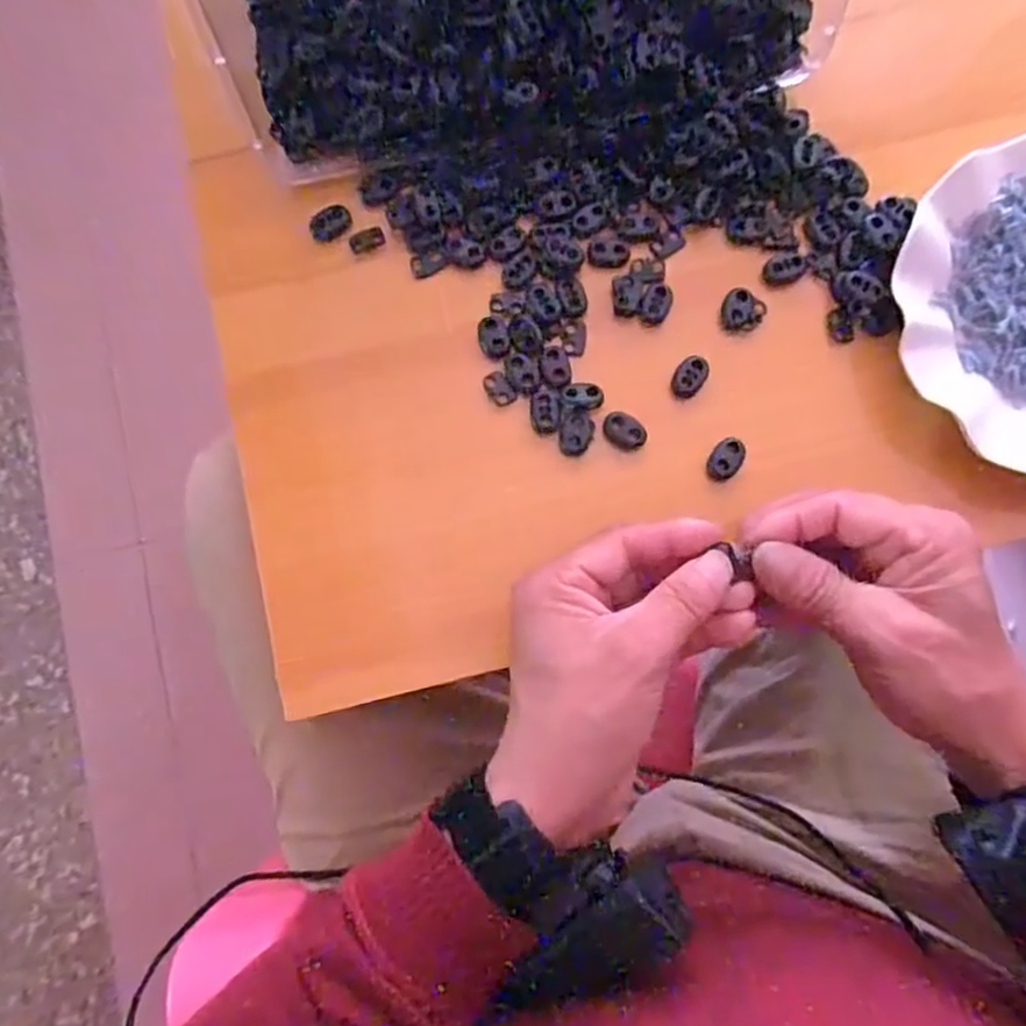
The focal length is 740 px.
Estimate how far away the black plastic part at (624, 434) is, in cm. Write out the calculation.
Opposite edges: (602, 431), (646, 431)
Actual size ≈ 2.2 cm
Apparent size = 646 - 602 = 44 px
Depth = focal length × actual size / apparent size = 740 × 2.2 / 44 = 37.0 cm
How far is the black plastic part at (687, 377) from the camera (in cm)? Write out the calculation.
Opposite edges: (690, 356), (689, 399)
Actual size ≈ 2.1 cm
Apparent size = √((690 - 689)² + (399 - 356)²) = 43 px
Depth = focal length × actual size / apparent size = 740 × 2.1 / 43 = 36.1 cm
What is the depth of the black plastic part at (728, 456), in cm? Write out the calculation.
Opposite edges: (726, 437), (726, 481)
Actual size ≈ 2.1 cm
Apparent size = 481 - 437 = 44 px
Depth = focal length × actual size / apparent size = 740 × 2.1 / 44 = 35.3 cm
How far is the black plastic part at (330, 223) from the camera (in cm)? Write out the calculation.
Opposite edges: (310, 233), (350, 213)
Actual size ≈ 2.3 cm
Apparent size = √((350 - 310)² + (233 - 213)²) = 45 px
Depth = focal length × actual size / apparent size = 740 × 2.3 / 45 = 37.8 cm
